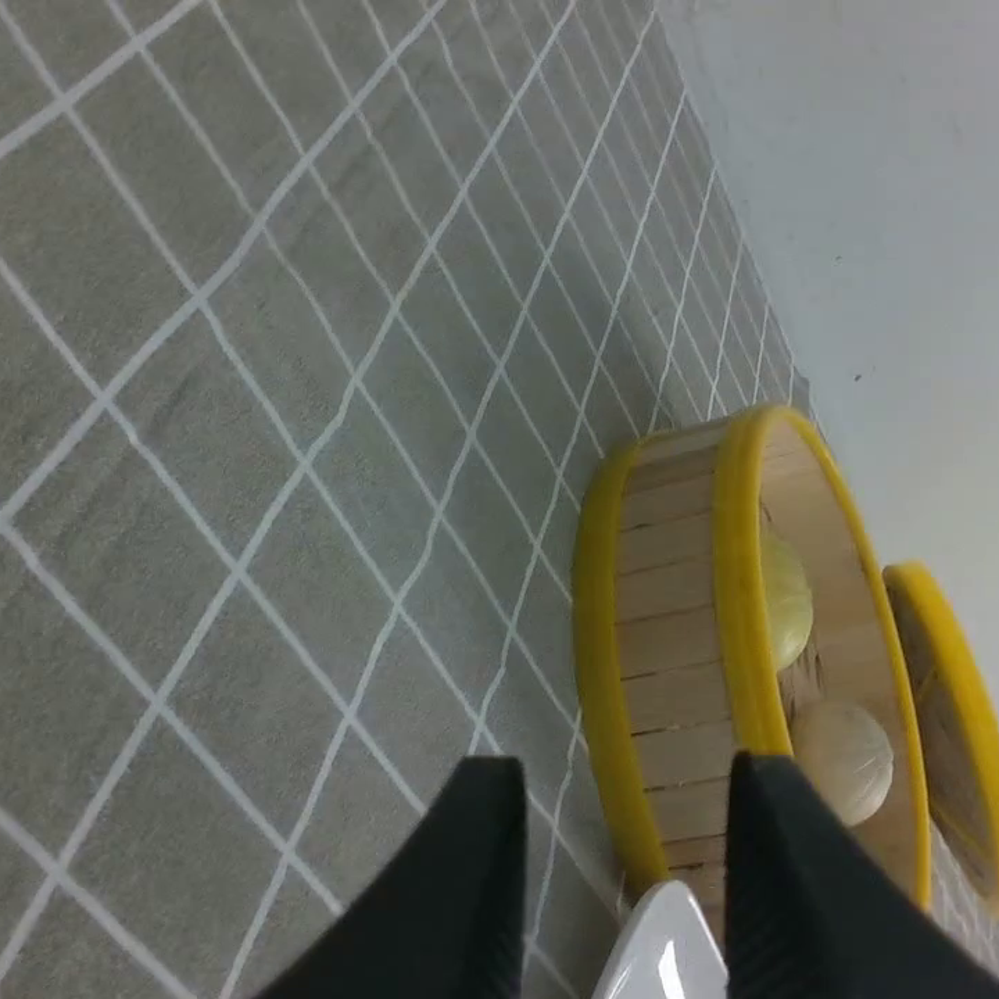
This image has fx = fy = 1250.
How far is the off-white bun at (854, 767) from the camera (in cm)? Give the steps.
Physical size ~ 5.0 cm
Edges: (810, 705), (881, 804)
Size in pixels = sqrt((881 - 810)**2 + (804 - 705)**2) = 122 px
Depth = focal length * physical size / size in pixels = 1250 * 5.0 / 122 = 51.2 cm
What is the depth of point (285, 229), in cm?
31.7
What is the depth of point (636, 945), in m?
0.363
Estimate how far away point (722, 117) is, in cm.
79.1
